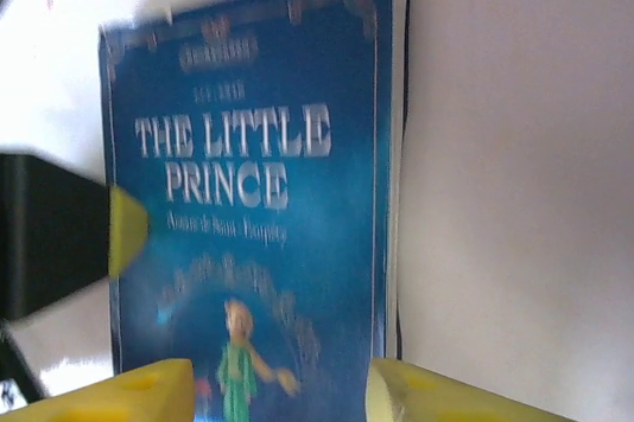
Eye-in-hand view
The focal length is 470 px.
Query: Where does the blue book seen at (253, 228) sit laterally compared with the fingertips in centimetres?
Result: 1 cm to the left.
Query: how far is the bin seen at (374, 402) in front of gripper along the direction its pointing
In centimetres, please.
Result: I can't tell, because I don't see any bin.
